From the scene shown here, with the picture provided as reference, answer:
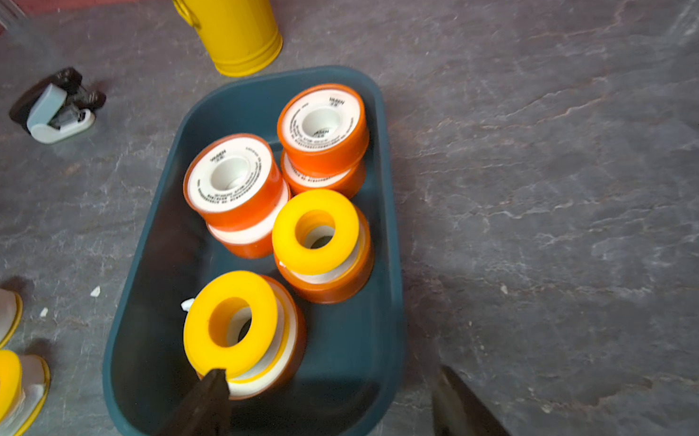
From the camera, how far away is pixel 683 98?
0.896 ft

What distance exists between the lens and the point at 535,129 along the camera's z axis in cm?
27.9

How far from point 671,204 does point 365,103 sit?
221mm

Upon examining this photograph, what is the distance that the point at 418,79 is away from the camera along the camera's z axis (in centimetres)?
32.8

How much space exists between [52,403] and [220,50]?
33.8 cm

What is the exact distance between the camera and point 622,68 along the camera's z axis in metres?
0.296

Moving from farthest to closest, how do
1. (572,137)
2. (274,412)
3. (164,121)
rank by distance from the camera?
(164,121)
(572,137)
(274,412)

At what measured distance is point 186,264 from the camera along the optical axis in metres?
0.233

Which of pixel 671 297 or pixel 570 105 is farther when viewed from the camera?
pixel 570 105

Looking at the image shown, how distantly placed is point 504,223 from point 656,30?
0.245m

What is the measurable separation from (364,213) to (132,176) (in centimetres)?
25.4

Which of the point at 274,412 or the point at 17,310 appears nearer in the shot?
the point at 274,412

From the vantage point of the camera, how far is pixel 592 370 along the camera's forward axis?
0.645ft

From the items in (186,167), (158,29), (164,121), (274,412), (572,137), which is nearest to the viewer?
(274,412)

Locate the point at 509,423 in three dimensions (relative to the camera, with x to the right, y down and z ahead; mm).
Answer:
(88, 107, 189)

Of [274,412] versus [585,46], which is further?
[585,46]

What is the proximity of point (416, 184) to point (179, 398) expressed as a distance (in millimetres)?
221

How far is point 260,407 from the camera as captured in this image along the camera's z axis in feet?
0.657

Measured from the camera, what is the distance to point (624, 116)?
27.3 cm

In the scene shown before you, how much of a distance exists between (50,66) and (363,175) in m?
0.555

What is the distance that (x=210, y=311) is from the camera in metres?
0.188

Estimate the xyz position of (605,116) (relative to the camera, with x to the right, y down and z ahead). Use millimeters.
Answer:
(208, -78, 276)

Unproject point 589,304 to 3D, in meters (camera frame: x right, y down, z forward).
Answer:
(0.148, 0.050, 0.213)
